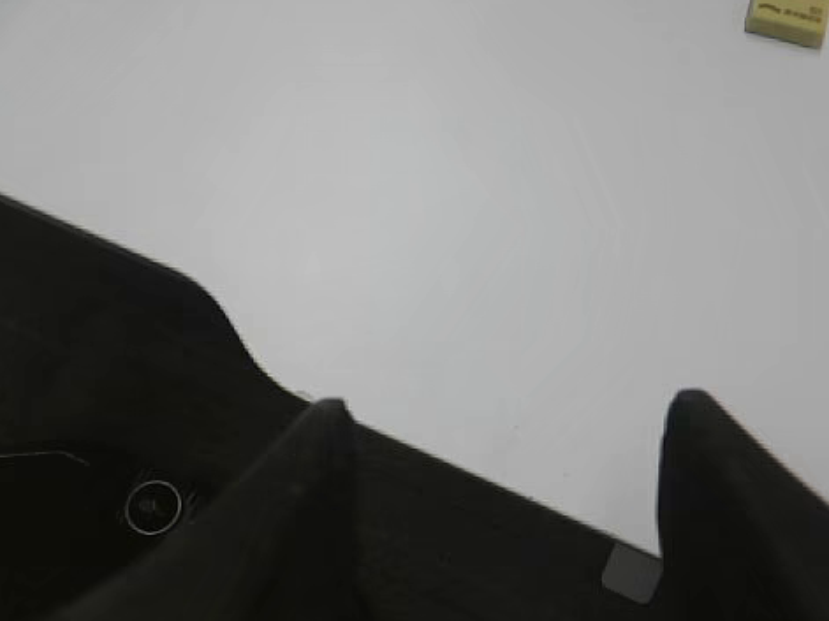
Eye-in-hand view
**What direction, left or right, puts the gripper in line with the eraser at (789, 13)?**
Looks like right.

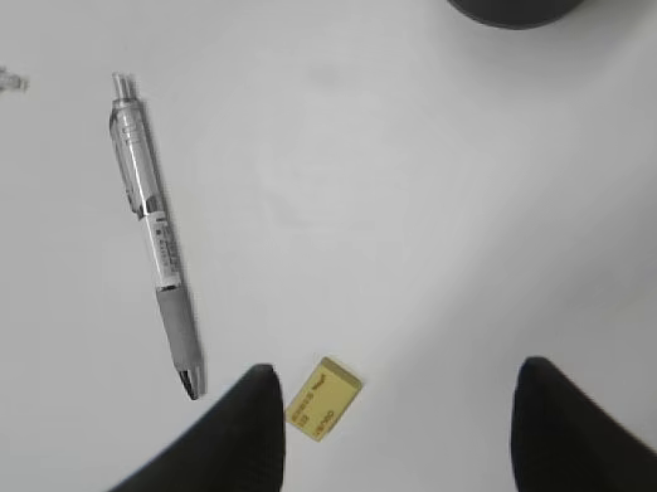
**What direction, left or right, puts the gripper in line with the eraser at (331, 386)?**
Looks like left.

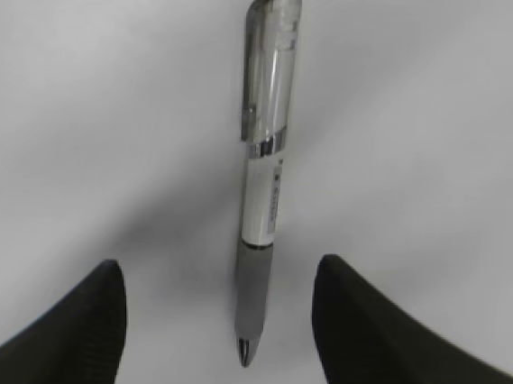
**What direction, left or right, puts the gripper in line with the pen at (273, 20)?**
Looks like right.

